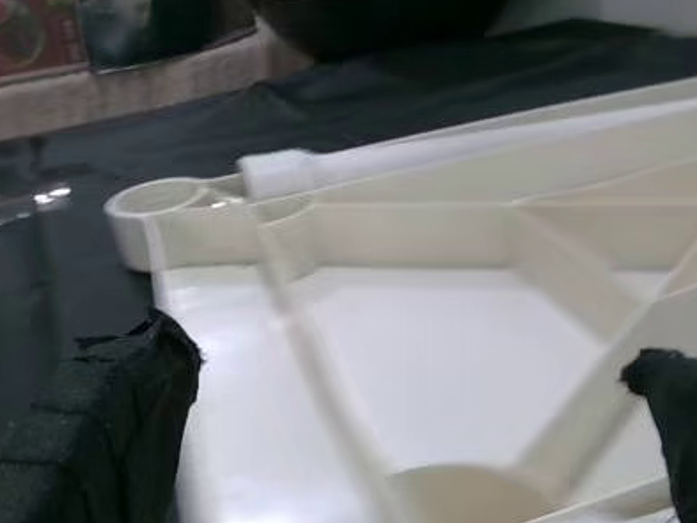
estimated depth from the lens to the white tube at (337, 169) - 16 inches
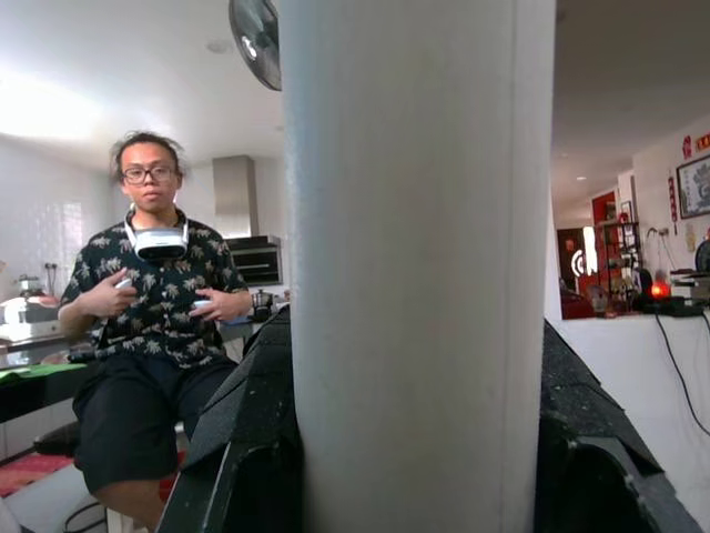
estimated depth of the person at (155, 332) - 53 inches
